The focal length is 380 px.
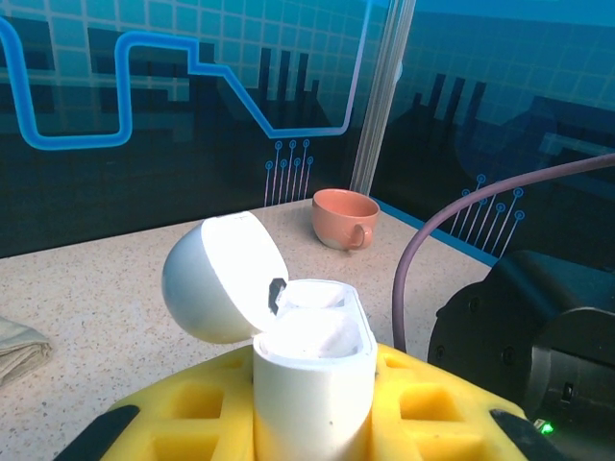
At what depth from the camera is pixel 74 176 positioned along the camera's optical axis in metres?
0.516

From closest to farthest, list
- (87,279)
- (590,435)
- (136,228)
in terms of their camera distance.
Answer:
(590,435)
(87,279)
(136,228)

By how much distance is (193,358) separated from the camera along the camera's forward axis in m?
0.395

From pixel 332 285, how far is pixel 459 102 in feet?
2.449

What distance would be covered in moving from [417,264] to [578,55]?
41.5 cm

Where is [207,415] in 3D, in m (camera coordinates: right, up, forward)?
(-0.018, -0.034, 0.068)

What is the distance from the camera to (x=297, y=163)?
2.589ft

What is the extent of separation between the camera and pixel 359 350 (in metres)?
0.063

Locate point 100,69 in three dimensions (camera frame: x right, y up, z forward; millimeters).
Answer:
(-270, 209, 483)

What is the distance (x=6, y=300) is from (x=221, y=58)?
441mm

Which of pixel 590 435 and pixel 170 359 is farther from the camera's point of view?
pixel 170 359

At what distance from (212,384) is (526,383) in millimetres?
97

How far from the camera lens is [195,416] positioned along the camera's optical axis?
0.223 feet

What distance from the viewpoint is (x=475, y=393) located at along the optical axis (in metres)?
0.064

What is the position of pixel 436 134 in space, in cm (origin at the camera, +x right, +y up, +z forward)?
(27.2, 20.0, 78.4)

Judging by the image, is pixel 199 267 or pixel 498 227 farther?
pixel 498 227

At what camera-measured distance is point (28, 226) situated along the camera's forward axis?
0.502 m

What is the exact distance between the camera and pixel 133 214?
59.6 cm

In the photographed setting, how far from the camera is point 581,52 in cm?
57.9

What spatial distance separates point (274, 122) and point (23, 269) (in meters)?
0.458

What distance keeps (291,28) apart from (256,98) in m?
0.134

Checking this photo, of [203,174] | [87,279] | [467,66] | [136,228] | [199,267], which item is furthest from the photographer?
[467,66]
